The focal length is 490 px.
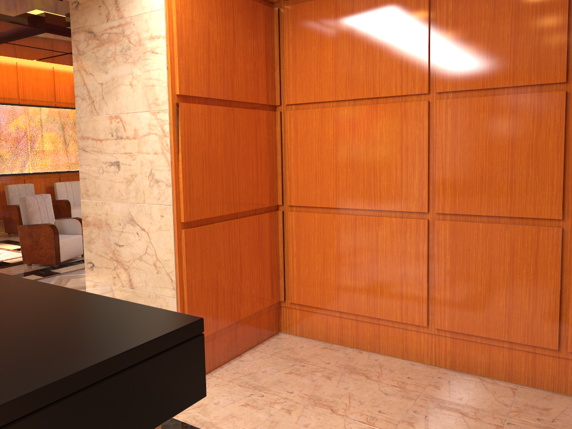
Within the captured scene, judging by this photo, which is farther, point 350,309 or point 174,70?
point 350,309

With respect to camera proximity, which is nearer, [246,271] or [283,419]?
[283,419]

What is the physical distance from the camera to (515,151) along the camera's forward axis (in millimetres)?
3033

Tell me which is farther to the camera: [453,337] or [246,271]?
[246,271]

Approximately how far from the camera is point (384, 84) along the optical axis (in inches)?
136

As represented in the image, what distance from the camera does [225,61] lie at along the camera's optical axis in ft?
11.2

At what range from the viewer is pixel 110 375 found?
3.07 ft

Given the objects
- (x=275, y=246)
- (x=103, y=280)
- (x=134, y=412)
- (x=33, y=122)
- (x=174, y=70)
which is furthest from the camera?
(x=33, y=122)

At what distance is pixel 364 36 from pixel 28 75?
9125 mm

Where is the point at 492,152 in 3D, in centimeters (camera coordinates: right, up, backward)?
(130, 26, -311)

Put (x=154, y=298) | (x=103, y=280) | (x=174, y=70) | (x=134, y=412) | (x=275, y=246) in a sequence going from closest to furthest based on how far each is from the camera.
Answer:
(x=134, y=412)
(x=174, y=70)
(x=154, y=298)
(x=103, y=280)
(x=275, y=246)

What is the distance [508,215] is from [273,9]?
7.59 feet

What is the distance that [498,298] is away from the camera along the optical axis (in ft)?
10.4

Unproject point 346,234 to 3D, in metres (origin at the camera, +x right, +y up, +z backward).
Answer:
(0.45, -0.30, -3.72)

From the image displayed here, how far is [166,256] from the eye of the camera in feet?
10.4

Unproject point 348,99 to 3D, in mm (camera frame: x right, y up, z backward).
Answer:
(460, 696, -3626)

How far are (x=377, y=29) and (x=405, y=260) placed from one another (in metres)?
1.62

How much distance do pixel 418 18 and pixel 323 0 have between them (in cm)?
75

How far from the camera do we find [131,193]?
3.31 metres

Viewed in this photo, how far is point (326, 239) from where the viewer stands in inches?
150

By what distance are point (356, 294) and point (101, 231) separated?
1916 millimetres

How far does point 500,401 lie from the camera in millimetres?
2971

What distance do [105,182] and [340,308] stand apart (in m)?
1.96
